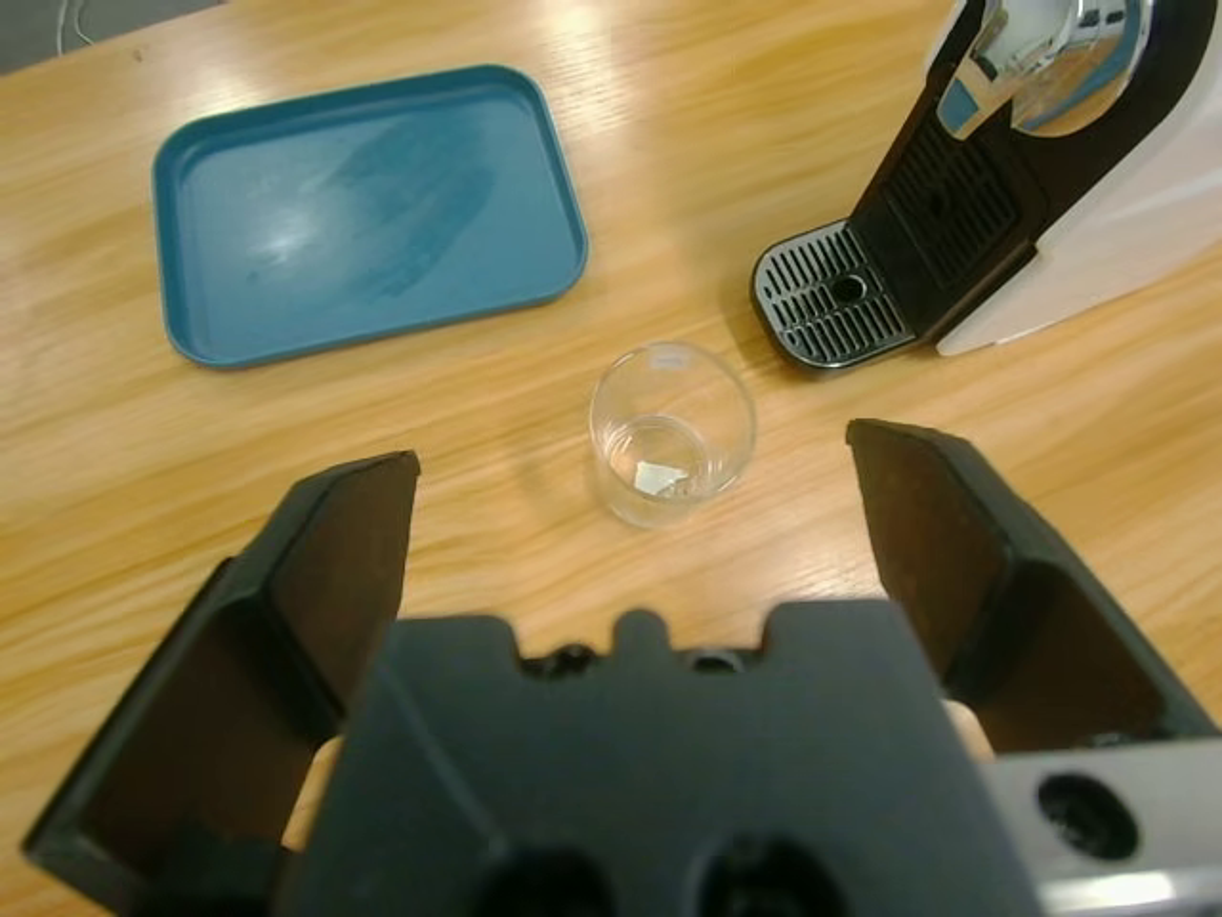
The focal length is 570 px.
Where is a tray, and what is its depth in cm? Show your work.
Location: (405, 205)
Endpoints: (160, 255), (566, 170)
Span in pixels = sqrt((566 - 160)^2 + (255 - 170)^2) = 415 px
True span ≈ 24.0 cm
Distance from the camera = focal length * true span / span in pixels = 570 * 24.0 / 415 = 33.0 cm
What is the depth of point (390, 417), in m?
0.314
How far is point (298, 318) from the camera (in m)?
0.323
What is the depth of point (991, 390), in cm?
34.0
